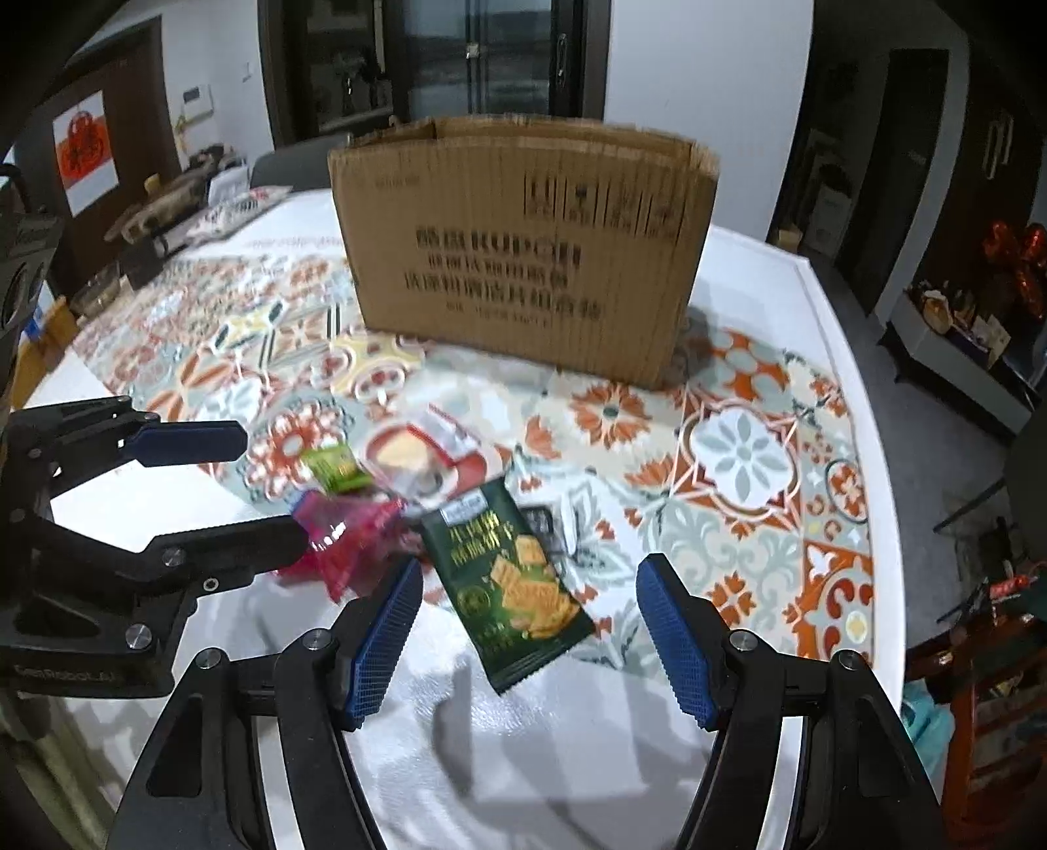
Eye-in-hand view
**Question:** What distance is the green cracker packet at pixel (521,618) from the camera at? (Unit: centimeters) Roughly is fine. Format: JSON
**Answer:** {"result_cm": 16}

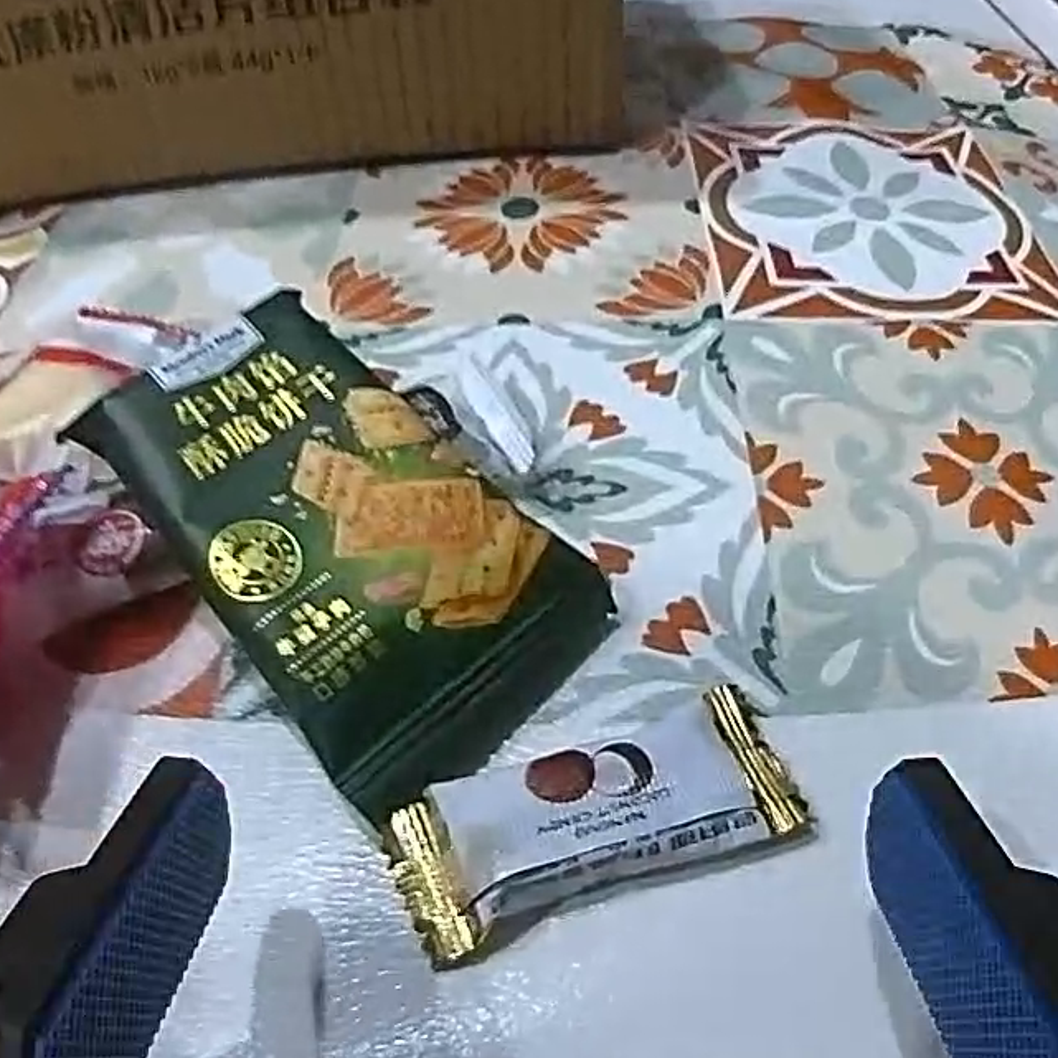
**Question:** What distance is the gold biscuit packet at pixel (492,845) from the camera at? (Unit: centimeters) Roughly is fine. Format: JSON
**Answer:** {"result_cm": 13}

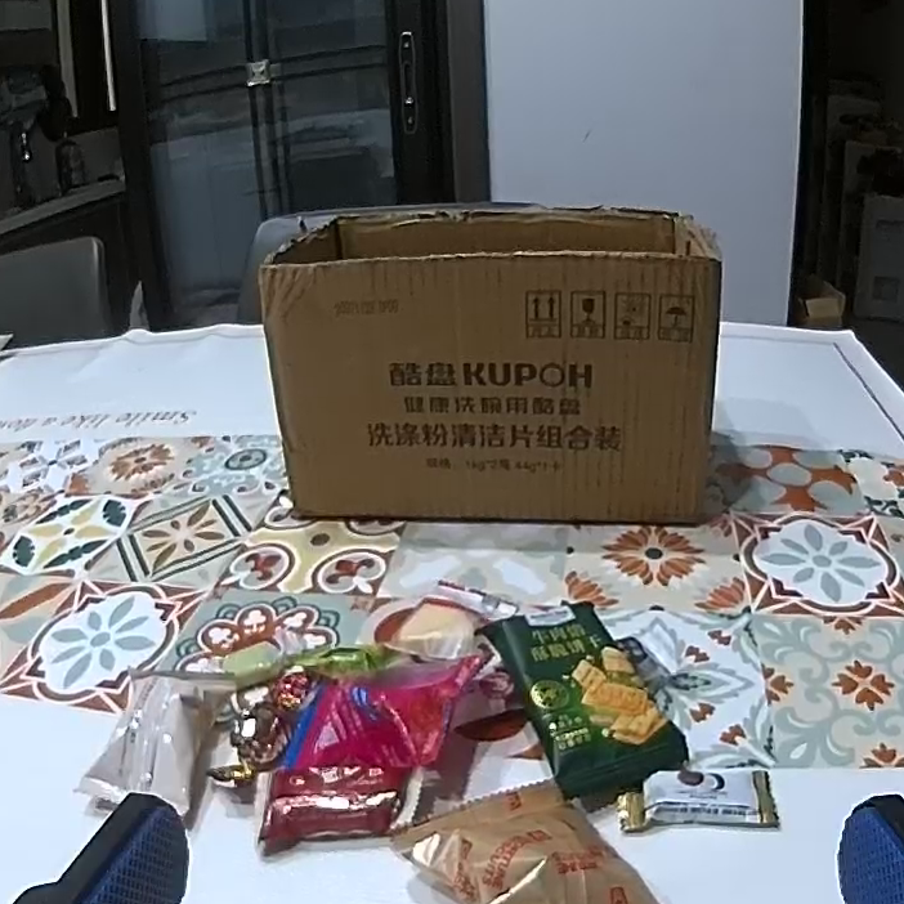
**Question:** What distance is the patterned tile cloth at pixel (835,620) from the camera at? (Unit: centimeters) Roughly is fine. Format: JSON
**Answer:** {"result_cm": 36}

